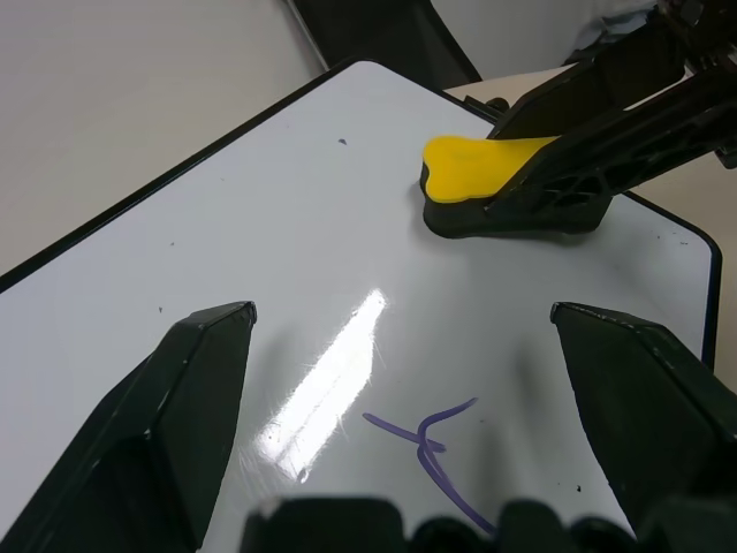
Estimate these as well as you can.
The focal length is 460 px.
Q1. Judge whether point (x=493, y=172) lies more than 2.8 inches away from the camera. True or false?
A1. True

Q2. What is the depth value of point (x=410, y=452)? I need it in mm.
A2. Roughly 119 millimeters

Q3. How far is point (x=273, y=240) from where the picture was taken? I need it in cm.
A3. Roughly 15.3 centimeters

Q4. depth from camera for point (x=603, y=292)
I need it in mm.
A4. Roughly 173 millimeters

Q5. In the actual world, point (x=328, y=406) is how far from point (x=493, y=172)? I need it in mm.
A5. Roughly 102 millimeters

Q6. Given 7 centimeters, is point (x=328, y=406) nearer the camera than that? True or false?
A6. False

